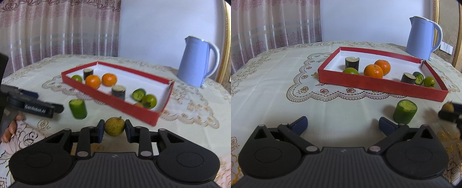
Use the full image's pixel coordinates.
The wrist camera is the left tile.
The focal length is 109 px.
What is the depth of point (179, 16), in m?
0.686
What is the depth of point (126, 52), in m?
1.271
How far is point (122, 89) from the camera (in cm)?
25.1
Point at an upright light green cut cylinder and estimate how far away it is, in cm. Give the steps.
Pixel: (78, 109)
Opposite edges: (75, 98), (80, 119)
Size in the image = √((80 − 75)² + (119 − 98)²) = 22 px
Actual size ≈ 4.1 cm
Distance = focal length × actual size / size in the image = 109 × 4.1 / 22 = 20.3 cm
